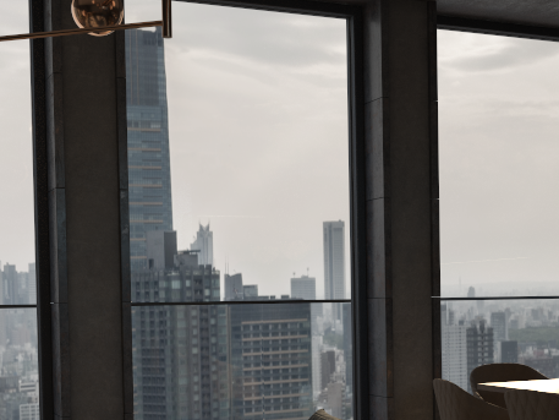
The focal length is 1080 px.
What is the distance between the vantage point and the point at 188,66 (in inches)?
254

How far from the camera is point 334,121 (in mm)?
6747

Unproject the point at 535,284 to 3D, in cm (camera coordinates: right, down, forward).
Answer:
(172, 50, 718)

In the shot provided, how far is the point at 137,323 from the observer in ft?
20.4

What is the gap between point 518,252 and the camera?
23.5 ft

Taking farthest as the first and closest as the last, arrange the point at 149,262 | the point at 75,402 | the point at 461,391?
the point at 149,262, the point at 75,402, the point at 461,391

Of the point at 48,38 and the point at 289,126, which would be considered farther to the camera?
the point at 289,126

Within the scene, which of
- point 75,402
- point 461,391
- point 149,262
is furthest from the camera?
point 149,262

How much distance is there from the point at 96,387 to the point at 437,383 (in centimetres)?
201

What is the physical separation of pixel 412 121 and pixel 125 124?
176 cm

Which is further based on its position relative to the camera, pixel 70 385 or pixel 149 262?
pixel 149 262

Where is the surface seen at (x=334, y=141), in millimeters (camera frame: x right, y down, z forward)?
(343, -416, 6736)

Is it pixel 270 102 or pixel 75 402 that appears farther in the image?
pixel 270 102

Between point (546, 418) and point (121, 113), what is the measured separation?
9.88 ft

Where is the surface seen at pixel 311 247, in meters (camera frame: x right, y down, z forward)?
(0.20, 0.23, 6.62)

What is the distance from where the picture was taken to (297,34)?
671 cm

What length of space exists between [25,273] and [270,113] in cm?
173

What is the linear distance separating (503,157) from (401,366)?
165cm

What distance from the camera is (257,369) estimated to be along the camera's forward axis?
6433 millimetres

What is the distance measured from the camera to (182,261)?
20.8ft

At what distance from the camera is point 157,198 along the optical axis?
6.31 metres

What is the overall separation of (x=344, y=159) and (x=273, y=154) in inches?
18.4

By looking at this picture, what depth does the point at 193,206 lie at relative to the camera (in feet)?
20.9
